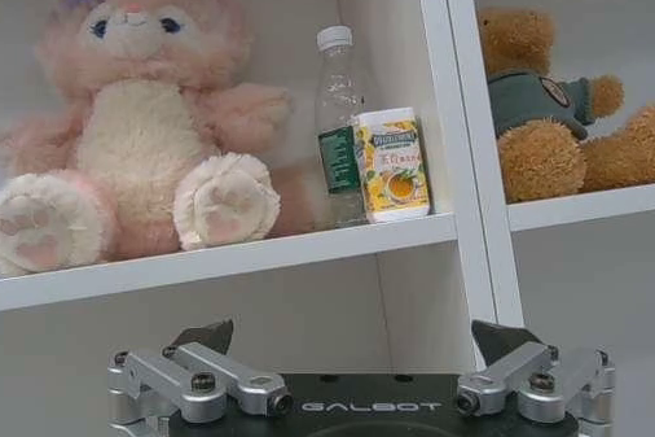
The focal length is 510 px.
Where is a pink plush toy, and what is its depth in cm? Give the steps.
Location: (146, 170)
Edge pixels: (10, 130), (283, 90)
Apparent size = √((283 - 10)² + (130 - 90)²) = 276 px
Actual size ≈ 22.1 cm
Distance = focal length × actual size / apparent size = 510 × 22.1 / 276 = 40.8 cm
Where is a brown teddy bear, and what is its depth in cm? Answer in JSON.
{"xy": [633, 164], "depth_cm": 42.2}
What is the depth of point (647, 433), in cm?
60.7
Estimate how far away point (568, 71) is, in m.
0.611
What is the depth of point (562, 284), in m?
0.598
